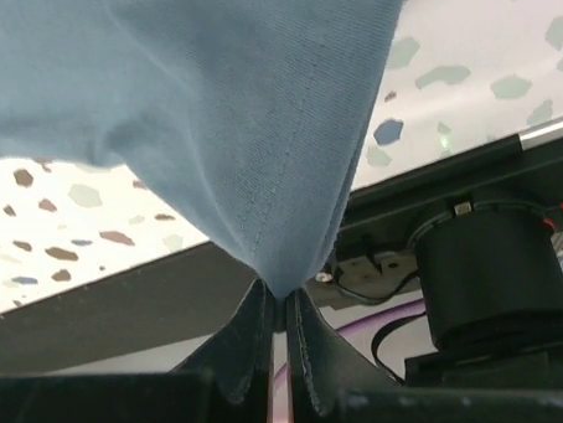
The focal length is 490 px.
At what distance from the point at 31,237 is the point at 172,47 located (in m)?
0.168

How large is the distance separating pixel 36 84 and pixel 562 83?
0.194 m

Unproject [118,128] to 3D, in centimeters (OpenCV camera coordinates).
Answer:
(-6.3, -3.2, 18.9)

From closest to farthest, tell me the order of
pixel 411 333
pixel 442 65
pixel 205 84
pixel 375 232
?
1. pixel 205 84
2. pixel 442 65
3. pixel 375 232
4. pixel 411 333

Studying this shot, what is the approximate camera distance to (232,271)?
30.3 centimetres

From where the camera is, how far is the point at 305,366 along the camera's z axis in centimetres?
7.8

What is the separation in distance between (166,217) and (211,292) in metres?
0.088

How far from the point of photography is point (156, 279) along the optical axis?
0.312 meters

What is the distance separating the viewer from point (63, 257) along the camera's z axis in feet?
0.946

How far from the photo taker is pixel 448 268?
0.210 meters

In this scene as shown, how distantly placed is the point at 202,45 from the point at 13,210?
0.155m

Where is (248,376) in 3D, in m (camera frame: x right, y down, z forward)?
(-0.005, 0.025, 0.072)

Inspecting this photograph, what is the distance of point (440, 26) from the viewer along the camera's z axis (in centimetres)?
16.2

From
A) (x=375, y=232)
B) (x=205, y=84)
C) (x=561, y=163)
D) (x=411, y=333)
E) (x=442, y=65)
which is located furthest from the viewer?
(x=411, y=333)

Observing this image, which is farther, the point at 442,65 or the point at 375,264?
the point at 375,264

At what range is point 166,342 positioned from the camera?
40.8 centimetres

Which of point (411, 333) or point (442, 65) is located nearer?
point (442, 65)

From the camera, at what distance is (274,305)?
115mm

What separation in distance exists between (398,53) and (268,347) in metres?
0.122

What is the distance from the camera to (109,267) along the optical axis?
0.302 m

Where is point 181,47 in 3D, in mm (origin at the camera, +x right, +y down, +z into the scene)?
(-31, -50, 151)

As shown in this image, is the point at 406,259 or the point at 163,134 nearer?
the point at 163,134
